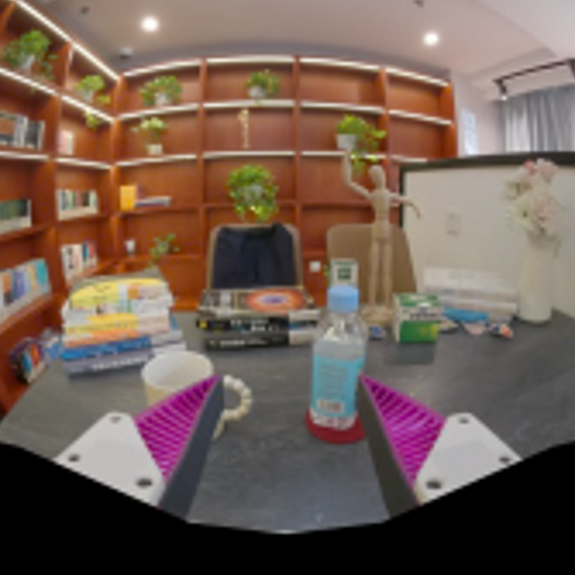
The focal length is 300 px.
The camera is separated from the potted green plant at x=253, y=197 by 2323 mm.
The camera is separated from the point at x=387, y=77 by 2280 mm.
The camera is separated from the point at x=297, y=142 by 2308 mm.
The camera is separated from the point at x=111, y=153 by 2110 mm.
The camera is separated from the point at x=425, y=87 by 2364 mm.
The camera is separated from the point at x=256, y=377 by 447 mm.
